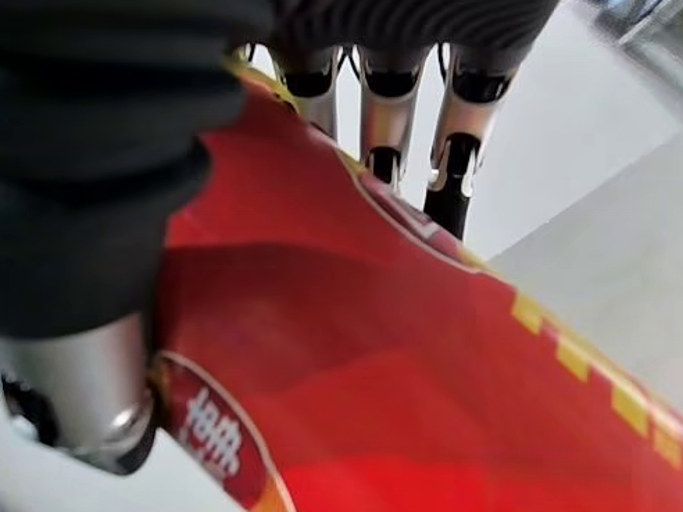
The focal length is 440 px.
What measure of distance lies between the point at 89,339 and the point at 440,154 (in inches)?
4.60

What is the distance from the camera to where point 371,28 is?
0.078m

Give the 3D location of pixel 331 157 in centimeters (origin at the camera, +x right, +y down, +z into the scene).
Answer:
(-0.2, -2.2, 9.9)

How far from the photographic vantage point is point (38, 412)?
67mm

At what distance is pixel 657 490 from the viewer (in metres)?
0.069

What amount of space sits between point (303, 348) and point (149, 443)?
36mm

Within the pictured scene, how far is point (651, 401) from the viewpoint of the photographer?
82 millimetres

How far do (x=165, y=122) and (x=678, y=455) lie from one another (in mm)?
97

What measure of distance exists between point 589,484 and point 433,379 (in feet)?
0.088

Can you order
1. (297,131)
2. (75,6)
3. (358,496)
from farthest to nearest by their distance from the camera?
1. (297,131)
2. (358,496)
3. (75,6)

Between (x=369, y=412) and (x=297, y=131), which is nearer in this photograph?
(x=369, y=412)

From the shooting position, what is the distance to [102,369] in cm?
6.7

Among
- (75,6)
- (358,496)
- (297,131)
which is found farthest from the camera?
(297,131)

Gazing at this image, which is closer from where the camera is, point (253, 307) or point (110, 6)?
point (110, 6)

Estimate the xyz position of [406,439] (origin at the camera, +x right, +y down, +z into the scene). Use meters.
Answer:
(0.010, 0.029, 0.068)

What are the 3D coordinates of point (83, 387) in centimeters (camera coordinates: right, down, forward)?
(-3.9, 2.0, 6.6)

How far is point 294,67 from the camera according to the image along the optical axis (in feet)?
0.372

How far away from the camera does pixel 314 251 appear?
0.273 ft

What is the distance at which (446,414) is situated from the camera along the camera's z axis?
69 millimetres

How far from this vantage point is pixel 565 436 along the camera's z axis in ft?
0.226

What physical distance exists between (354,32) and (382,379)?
6.1cm

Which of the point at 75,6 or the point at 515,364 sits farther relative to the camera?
the point at 515,364

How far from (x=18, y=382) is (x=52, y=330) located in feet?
0.040
